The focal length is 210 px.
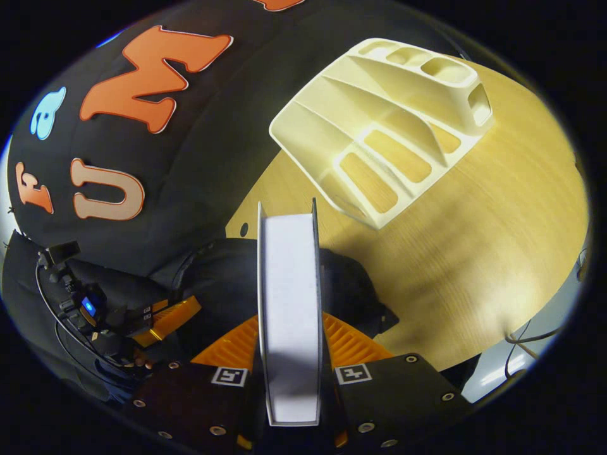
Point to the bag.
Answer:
[220,284]

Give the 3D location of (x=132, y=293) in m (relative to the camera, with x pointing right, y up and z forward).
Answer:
(-0.688, -0.303, 0.562)

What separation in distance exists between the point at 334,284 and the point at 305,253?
0.702ft

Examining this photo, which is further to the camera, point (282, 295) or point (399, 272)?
point (399, 272)

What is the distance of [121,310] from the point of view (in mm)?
171

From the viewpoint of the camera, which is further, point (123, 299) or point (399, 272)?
point (123, 299)

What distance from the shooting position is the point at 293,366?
8.6cm

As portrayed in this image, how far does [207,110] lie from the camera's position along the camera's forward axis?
0.397m

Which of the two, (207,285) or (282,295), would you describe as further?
(207,285)

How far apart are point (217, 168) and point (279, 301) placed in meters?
0.601

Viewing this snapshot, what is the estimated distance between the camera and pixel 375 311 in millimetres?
269

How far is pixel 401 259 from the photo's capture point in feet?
0.924

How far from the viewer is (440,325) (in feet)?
0.662

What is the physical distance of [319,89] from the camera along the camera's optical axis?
28.0 centimetres

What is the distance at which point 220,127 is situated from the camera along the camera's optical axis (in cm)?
46.1

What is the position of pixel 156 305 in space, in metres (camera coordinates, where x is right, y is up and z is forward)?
(-0.186, -0.114, 0.191)

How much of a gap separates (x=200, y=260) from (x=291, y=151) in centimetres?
22.7

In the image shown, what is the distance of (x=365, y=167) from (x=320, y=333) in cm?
35.6
